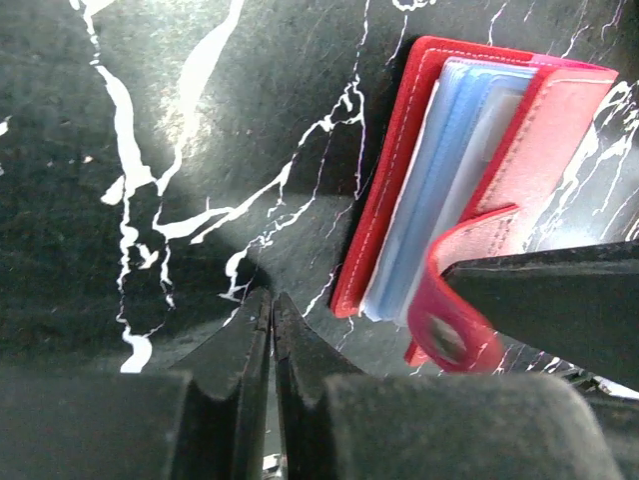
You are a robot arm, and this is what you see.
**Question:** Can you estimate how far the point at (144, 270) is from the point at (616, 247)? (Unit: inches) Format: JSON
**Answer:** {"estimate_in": 4.7}

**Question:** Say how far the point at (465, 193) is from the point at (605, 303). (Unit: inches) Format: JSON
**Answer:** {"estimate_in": 1.8}

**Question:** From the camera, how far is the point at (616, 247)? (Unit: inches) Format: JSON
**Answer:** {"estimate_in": 4.2}

